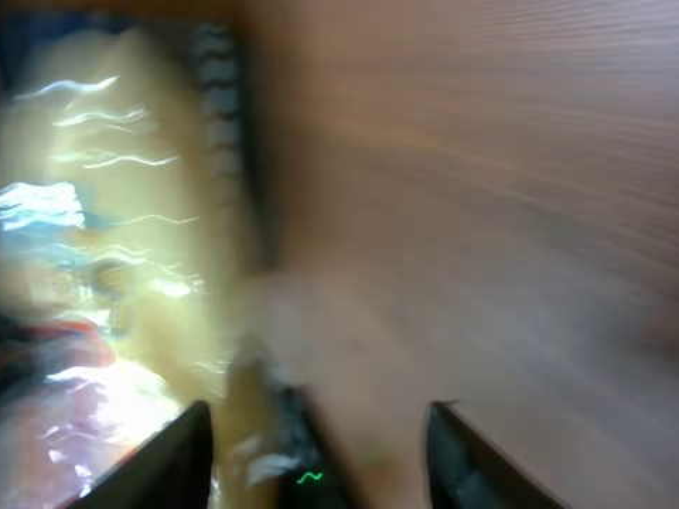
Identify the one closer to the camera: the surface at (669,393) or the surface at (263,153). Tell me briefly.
That would be the surface at (669,393).
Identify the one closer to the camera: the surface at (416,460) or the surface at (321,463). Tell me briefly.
That would be the surface at (416,460).
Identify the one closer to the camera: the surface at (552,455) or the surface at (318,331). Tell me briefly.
That would be the surface at (552,455).
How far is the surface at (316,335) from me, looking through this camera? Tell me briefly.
51.9 centimeters.
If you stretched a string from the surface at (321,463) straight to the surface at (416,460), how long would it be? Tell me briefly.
Estimated: 21.0 centimeters.
